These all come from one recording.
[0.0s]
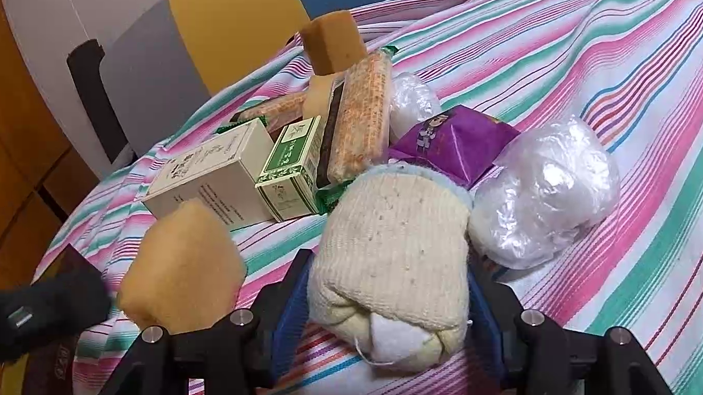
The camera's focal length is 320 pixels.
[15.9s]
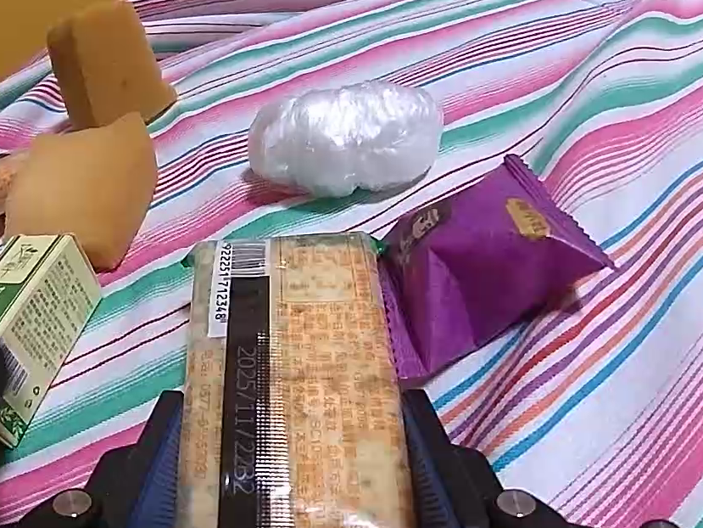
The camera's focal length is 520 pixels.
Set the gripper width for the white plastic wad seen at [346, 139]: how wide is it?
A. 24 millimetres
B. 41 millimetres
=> B. 41 millimetres
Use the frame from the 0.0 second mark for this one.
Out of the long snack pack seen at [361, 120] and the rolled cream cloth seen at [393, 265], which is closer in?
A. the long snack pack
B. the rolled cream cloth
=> B. the rolled cream cloth
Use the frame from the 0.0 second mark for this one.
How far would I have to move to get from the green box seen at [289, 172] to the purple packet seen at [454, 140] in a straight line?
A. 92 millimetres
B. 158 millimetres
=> A. 92 millimetres
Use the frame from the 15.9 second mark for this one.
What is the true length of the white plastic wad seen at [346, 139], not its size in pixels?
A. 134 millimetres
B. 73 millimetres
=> B. 73 millimetres
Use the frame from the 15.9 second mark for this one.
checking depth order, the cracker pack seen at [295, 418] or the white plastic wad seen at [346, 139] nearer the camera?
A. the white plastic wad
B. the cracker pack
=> B. the cracker pack
